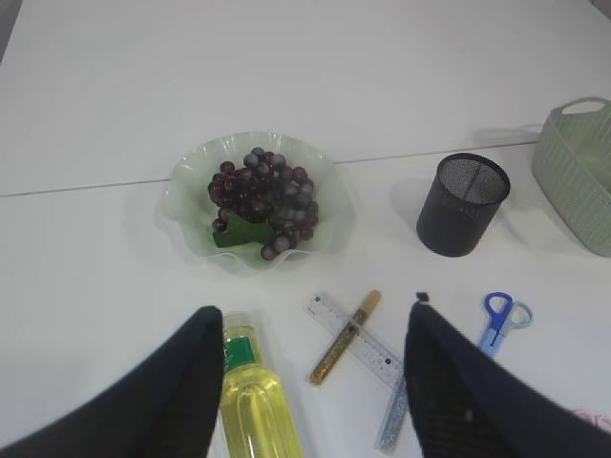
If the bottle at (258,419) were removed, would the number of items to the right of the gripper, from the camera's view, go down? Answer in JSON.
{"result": "no"}
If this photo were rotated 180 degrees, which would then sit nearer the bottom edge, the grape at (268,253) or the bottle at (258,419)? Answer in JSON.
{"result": "the grape"}
